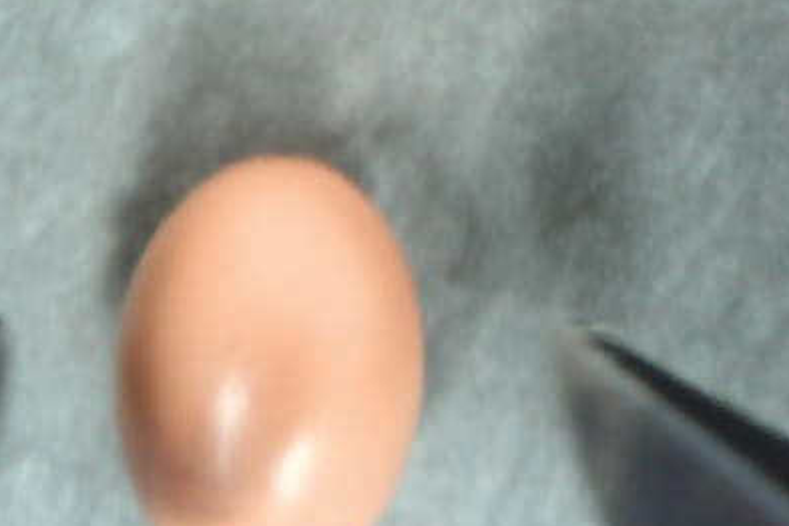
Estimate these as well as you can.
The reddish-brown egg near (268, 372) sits 1.1 centimeters from the gripper's fingertips.
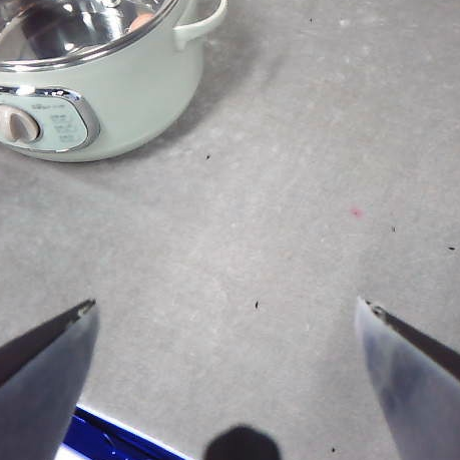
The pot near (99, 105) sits 30.2 centimeters from the gripper's fingertips.
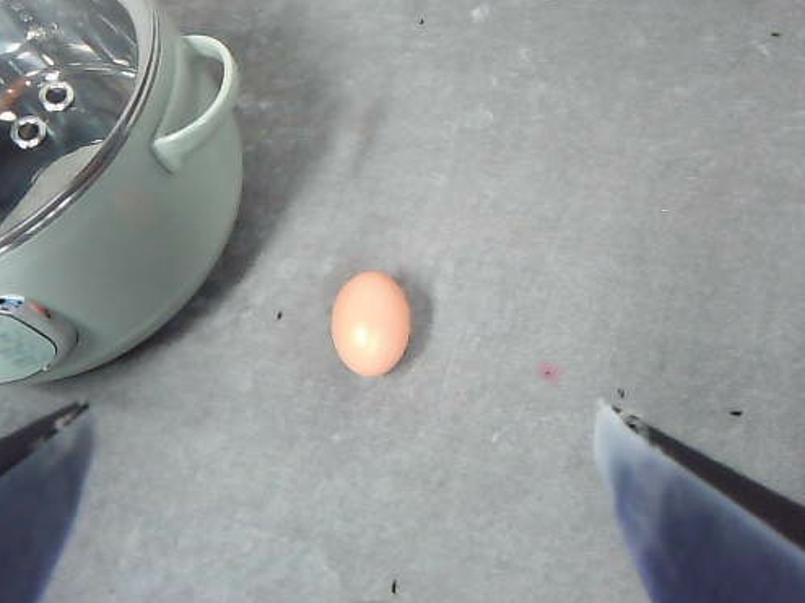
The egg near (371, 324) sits 25.6 centimeters from the gripper's fingertips.
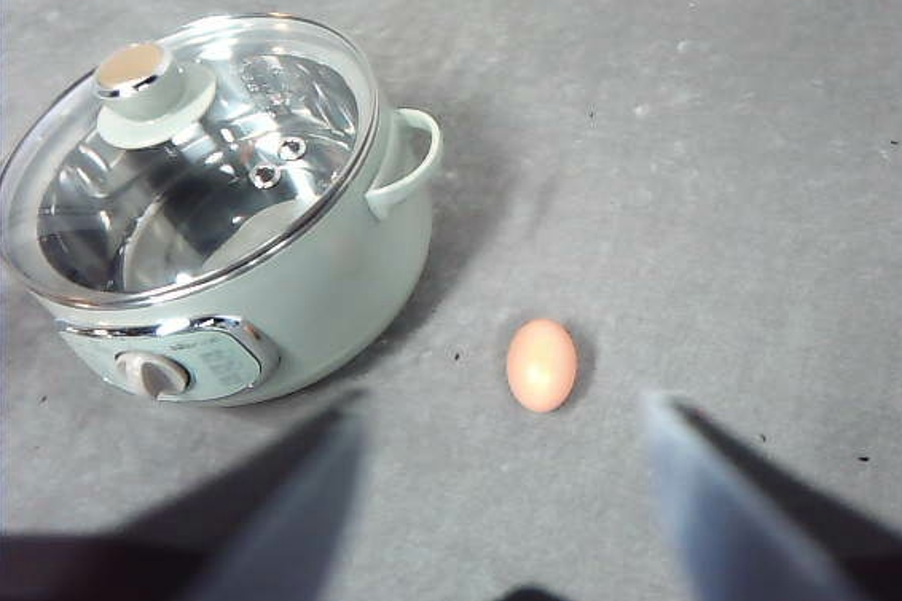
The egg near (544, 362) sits 29.7 centimeters from the gripper's fingertips.
